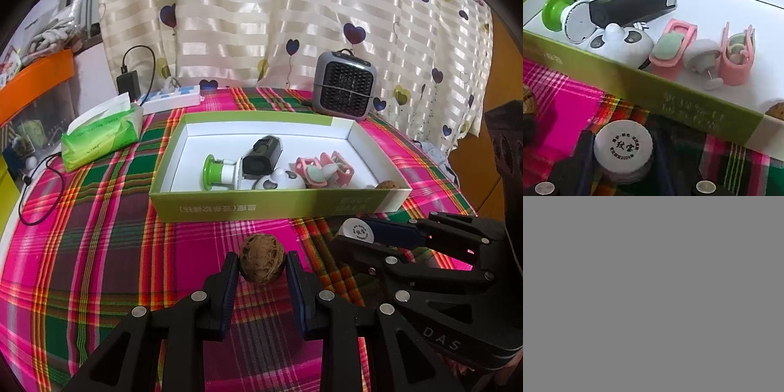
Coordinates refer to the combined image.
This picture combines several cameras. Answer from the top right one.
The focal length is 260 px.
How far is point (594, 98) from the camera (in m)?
0.164
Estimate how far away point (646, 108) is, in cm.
15.2
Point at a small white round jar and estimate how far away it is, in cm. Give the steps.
Location: (623, 145)
Endpoints: (618, 120), (629, 183)
Size in pixels = sqrt((629 - 618)^2 + (183 - 120)^2) = 64 px
Physical size ≈ 2.9 cm
Depth = focal length * physical size / size in pixels = 260 * 2.9 / 64 = 11.8 cm
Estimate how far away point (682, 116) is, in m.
0.137
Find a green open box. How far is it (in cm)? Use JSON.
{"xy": [665, 96], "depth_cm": 13.1}
